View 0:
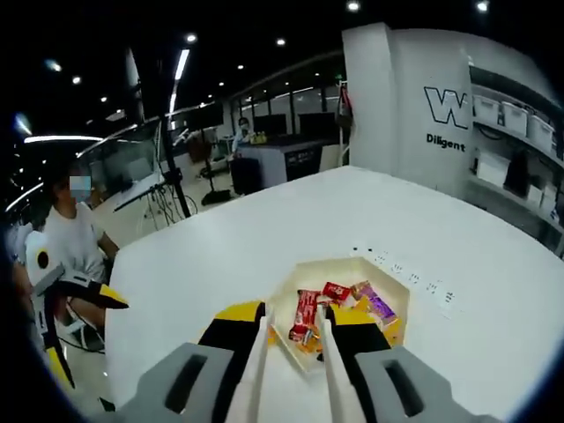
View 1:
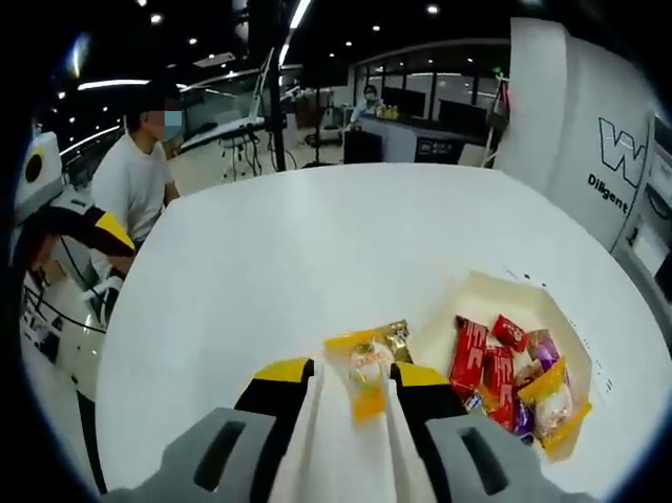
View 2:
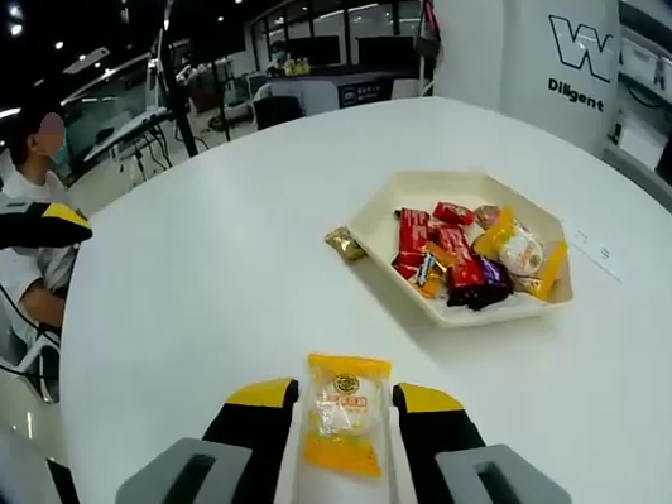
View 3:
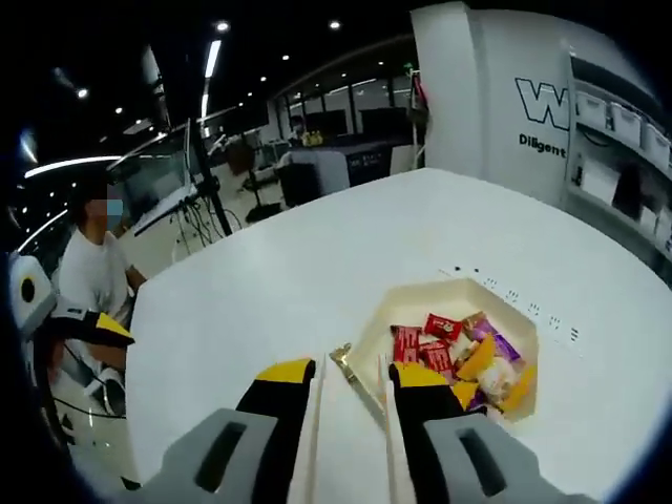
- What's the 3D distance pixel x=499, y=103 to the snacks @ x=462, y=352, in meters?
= 2.54
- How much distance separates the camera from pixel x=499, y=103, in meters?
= 1.43
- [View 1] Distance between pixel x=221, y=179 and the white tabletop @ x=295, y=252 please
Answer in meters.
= 3.05
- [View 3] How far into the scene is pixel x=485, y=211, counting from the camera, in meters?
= 0.51
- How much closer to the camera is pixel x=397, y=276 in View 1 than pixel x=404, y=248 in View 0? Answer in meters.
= 0.12
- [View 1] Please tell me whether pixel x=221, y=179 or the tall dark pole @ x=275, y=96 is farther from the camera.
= pixel x=221, y=179
